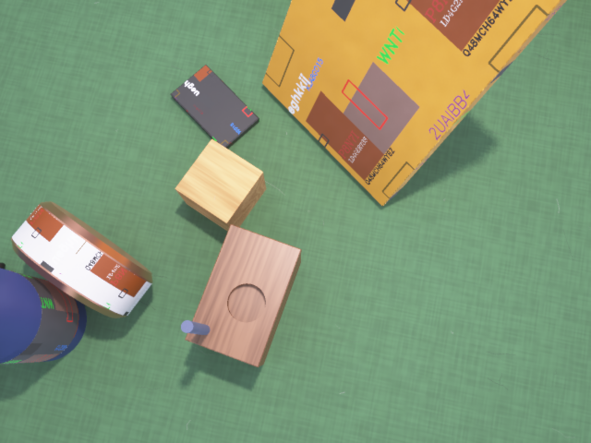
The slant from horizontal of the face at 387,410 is 0 degrees.
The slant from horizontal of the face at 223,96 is 0 degrees.
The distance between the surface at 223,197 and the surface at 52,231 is 106mm.
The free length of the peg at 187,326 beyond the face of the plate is 56mm.
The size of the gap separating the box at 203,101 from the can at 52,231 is 100mm.
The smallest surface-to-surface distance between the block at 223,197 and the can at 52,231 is 53mm.
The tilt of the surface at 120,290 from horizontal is 61 degrees.
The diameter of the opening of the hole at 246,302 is 23mm.
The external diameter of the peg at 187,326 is 6mm.
